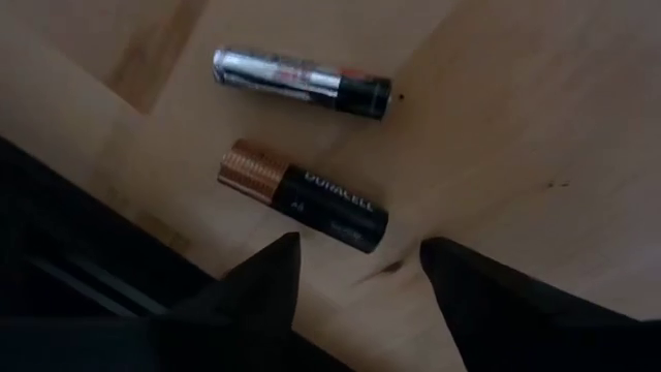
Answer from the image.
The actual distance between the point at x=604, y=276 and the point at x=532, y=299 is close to 5.3 centimetres.
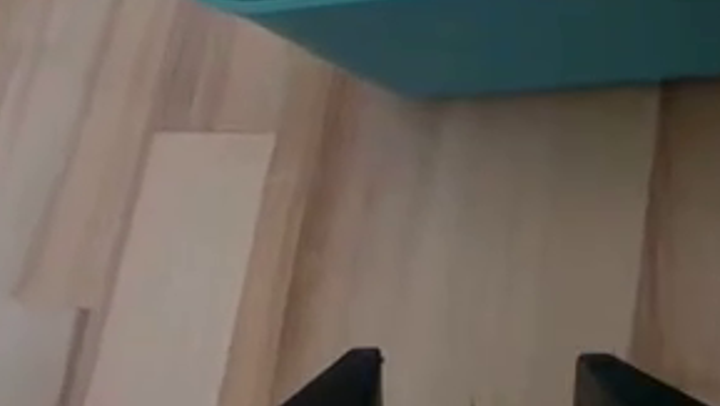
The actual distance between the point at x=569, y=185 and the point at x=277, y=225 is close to 7.3 centimetres.
